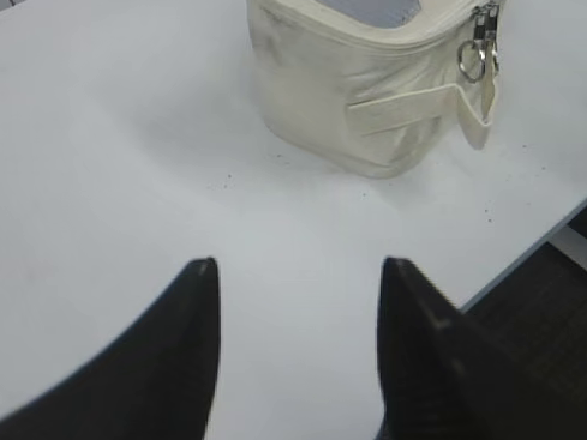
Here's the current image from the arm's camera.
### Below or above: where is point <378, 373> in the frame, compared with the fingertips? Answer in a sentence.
In the frame, point <378, 373> is below the fingertips.

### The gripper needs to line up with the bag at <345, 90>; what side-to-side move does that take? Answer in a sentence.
The off-center distance of the bag at <345, 90> from the gripper centerline is 3.7 cm to the right.

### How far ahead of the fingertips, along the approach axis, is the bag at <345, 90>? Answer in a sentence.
Looking down the gripper's axis, the fingertips are behind the bag at <345, 90> by 28.3 cm.

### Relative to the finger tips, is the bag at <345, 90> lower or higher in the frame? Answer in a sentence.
In the frame, the bag at <345, 90> appears higher than the finger tips.

